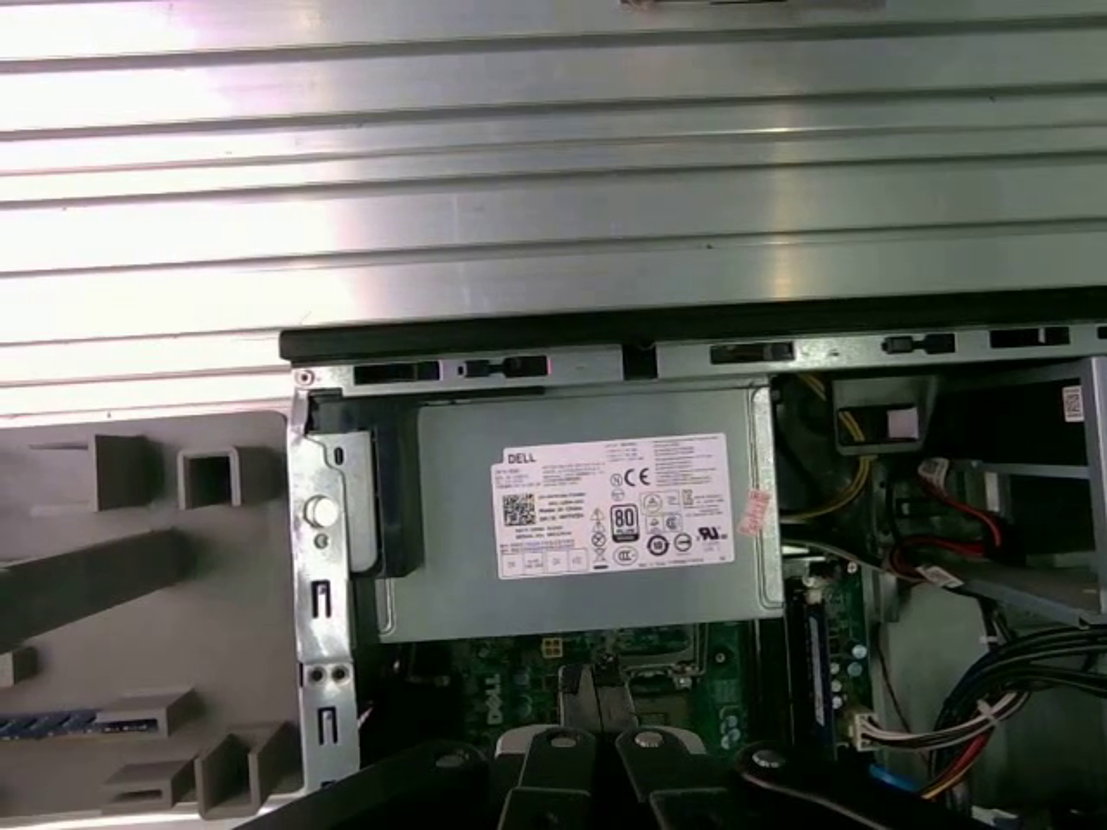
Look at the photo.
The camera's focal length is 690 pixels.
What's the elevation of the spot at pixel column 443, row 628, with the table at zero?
It's 0.154 m up.
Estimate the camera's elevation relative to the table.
It's 0.379 m up.
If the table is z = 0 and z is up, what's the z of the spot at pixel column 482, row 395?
It's 0.158 m up.
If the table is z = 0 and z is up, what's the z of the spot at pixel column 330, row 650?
It's 0.168 m up.
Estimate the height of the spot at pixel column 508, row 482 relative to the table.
It's 0.156 m up.
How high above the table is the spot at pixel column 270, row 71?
Its height is 0.000 m.
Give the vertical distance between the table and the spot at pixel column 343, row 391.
It's 0.166 m up.
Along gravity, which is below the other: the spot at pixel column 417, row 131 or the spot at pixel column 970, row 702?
The spot at pixel column 417, row 131 is lower.
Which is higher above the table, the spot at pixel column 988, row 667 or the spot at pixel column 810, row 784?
The spot at pixel column 810, row 784 is higher.
